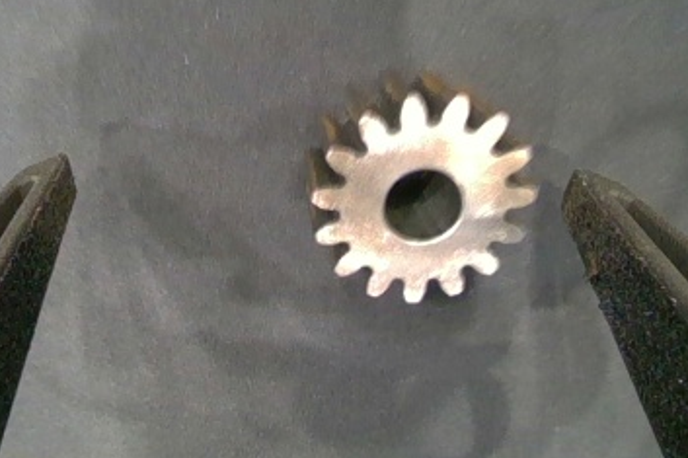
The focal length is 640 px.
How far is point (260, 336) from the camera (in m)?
0.162
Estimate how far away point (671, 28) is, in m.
0.132
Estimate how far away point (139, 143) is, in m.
0.141
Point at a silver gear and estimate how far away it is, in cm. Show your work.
Pixel: (443, 147)
Opposite edges: (326, 210), (509, 184)
Size in the image = sqrt((509 - 326)^2 + (210 - 184)^2) = 185 px
True size: about 3.5 cm
Depth = focal length * true size / size in the image = 640 * 3.5 / 185 = 12.1 cm
